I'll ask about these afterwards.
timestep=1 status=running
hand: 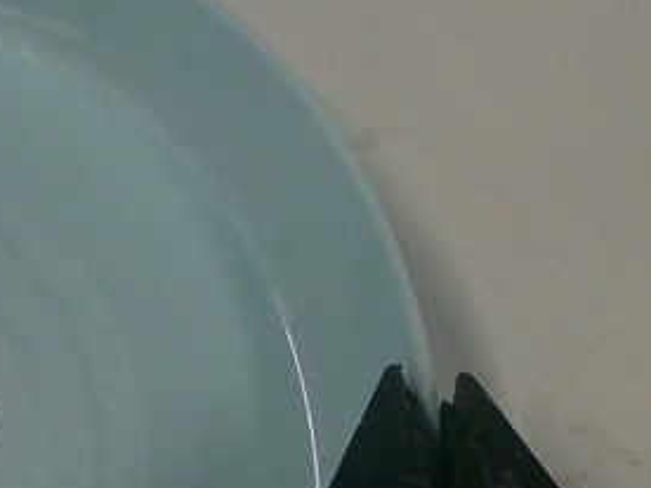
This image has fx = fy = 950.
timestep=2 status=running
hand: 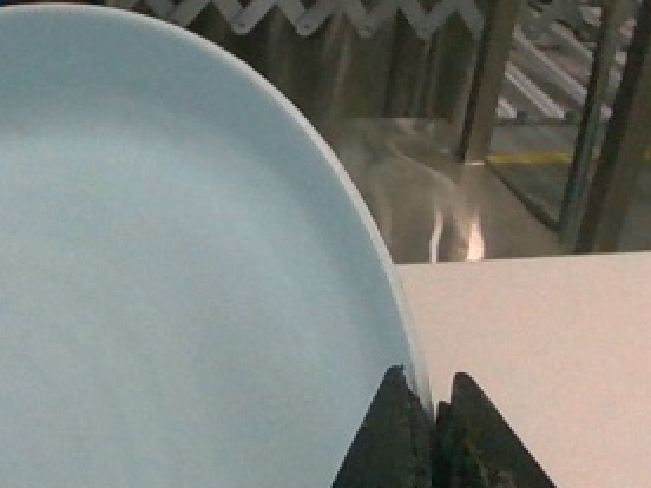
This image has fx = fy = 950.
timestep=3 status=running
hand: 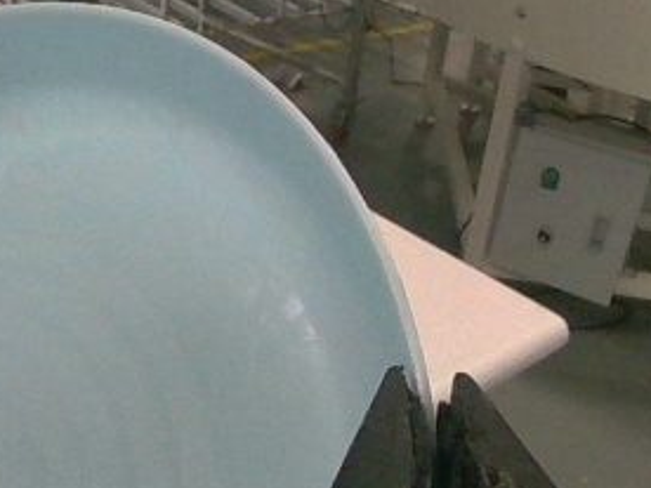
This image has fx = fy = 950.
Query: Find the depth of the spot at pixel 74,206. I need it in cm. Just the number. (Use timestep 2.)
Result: 16.0
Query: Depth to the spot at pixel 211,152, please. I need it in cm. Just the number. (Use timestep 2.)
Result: 14.8
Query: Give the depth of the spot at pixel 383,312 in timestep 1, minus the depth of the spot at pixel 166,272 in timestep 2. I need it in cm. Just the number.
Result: -2.1
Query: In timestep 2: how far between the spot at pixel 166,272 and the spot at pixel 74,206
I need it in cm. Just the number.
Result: 2.4
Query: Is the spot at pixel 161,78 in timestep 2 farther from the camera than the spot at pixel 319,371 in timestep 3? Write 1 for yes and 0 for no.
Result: 1
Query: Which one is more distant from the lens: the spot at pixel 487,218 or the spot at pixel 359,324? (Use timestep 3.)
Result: spot at pixel 487,218
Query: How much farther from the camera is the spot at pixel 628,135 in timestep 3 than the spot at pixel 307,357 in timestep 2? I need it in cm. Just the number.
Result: 168.3
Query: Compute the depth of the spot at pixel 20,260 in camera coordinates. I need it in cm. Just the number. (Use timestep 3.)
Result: 16.0
